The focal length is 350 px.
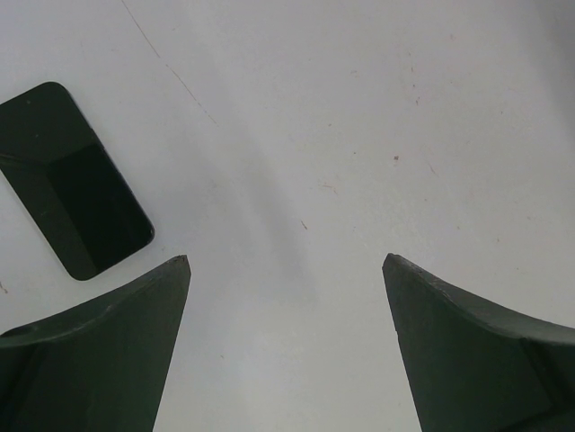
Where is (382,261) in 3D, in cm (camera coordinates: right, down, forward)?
(8.0, 3.7, 30.8)

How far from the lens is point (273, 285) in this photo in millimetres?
292

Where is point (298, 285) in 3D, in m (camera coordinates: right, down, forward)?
(0.007, 0.056, 0.295)

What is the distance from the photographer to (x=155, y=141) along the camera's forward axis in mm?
286

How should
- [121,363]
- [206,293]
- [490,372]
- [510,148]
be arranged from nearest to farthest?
[490,372] → [121,363] → [206,293] → [510,148]

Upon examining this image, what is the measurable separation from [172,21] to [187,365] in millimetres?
286

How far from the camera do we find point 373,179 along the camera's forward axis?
31.2cm

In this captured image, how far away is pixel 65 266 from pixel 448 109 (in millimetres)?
356

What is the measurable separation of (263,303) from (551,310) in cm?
27.4

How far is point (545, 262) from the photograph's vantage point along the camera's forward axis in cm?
33.3

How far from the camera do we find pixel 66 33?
283 mm

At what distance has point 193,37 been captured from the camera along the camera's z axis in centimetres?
29.8

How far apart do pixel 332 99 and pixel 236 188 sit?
11.7 centimetres

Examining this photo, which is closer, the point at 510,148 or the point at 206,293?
the point at 206,293

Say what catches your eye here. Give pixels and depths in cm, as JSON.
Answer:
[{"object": "black phone", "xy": [74, 180], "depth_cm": 26.9}]

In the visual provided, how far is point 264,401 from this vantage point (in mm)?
284

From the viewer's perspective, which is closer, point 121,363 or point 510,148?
point 121,363

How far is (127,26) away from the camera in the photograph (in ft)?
0.95
